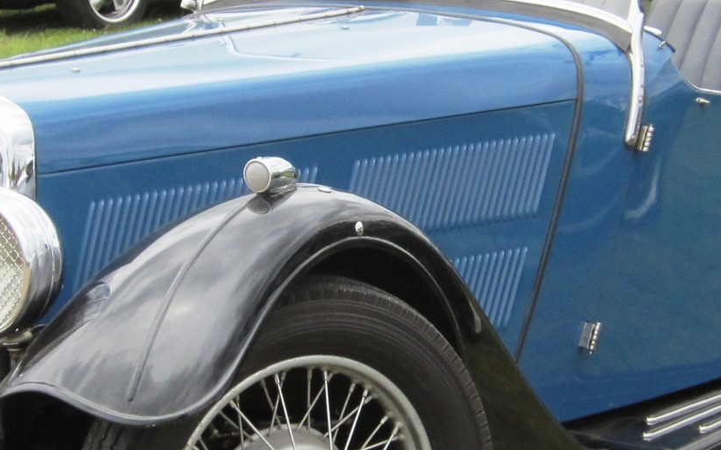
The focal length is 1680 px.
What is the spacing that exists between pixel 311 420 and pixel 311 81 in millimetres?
683

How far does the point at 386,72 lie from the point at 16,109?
2.74 ft

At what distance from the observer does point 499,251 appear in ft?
12.1

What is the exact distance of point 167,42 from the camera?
3.72 meters

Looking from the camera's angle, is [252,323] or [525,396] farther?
[525,396]

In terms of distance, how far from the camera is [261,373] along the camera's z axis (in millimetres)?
2851

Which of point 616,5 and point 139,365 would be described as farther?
point 616,5

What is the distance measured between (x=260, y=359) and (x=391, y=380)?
0.30 m

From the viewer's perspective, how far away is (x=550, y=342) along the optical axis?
12.5 feet

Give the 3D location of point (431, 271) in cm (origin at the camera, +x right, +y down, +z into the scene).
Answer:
(13, 9, 316)

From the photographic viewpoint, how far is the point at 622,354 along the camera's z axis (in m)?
3.98

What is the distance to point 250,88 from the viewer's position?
3278 millimetres

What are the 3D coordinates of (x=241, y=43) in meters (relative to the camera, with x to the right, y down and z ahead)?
(-0.26, -0.39, 3.67)

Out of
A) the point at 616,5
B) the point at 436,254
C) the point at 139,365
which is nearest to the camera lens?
the point at 139,365

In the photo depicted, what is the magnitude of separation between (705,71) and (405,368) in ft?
7.27

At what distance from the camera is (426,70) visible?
3.53 m

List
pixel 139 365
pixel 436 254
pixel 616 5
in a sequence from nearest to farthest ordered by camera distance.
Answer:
pixel 139 365 < pixel 436 254 < pixel 616 5

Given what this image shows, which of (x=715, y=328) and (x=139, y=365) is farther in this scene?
(x=715, y=328)

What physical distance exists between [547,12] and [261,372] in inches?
59.8

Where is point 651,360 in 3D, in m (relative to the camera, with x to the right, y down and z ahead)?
(0.69, 0.32, 4.07)

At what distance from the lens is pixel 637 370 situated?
4.04 meters

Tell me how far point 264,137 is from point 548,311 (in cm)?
89

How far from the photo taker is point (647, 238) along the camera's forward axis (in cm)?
396
